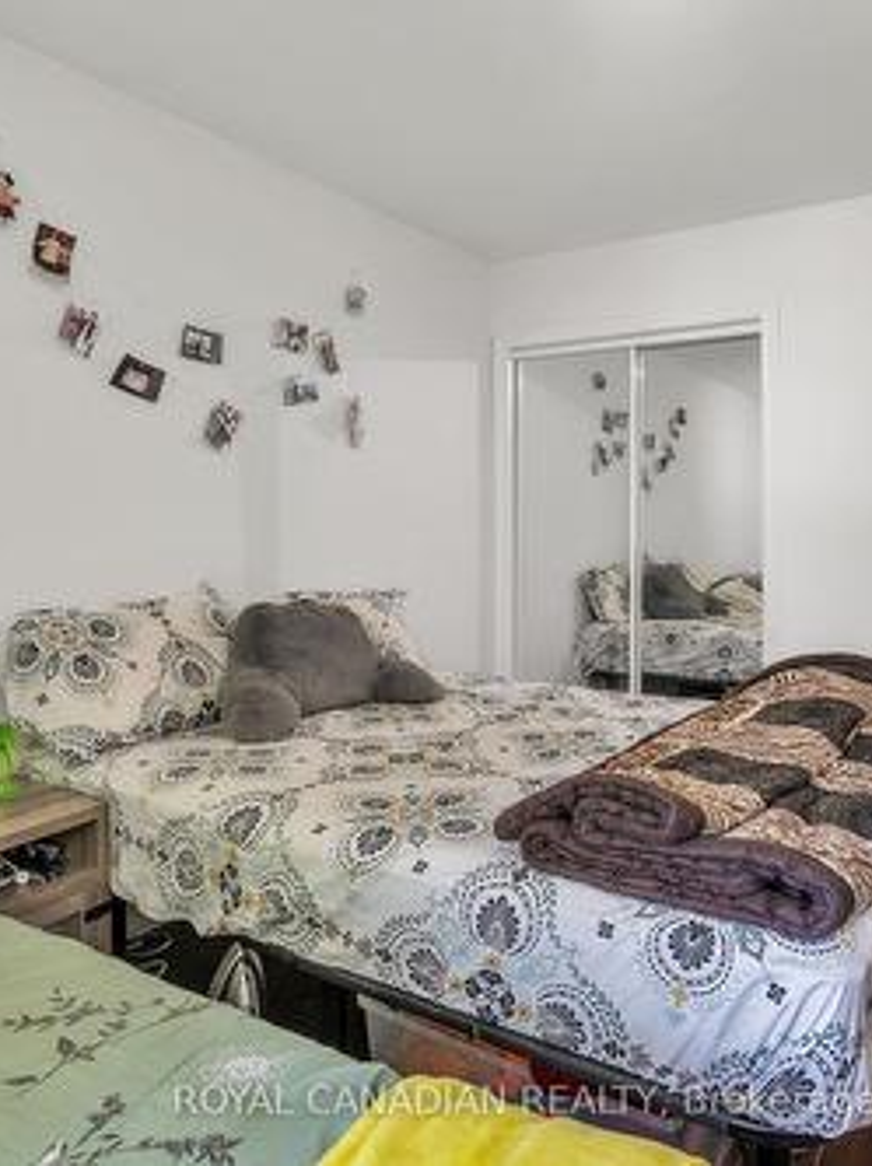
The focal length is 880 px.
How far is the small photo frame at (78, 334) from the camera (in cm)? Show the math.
Opposite edges: (87, 309), (73, 353)
Actual size ~ 13.1 cm
Size in the image = sqrt((87 - 73)**2 + (353 - 309)**2) = 46 px
Depth = focal length * actual size / size in the image = 880 * 13.1 / 46 = 250.6 cm
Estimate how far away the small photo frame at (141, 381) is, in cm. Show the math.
Opposite edges: (115, 367), (163, 389)
Actual size ~ 15.8 cm
Size in the image = sqrt((163 - 115)**2 + (389 - 367)**2) = 53 px
Depth = focal length * actual size / size in the image = 880 * 15.8 / 53 = 262.3 cm
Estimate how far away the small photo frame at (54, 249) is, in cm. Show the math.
Opposite edges: (58, 227), (47, 274)
Actual size ~ 13.3 cm
Size in the image = sqrt((58 - 47)**2 + (274 - 227)**2) = 48 px
Depth = focal length * actual size / size in the image = 880 * 13.3 / 48 = 243.8 cm
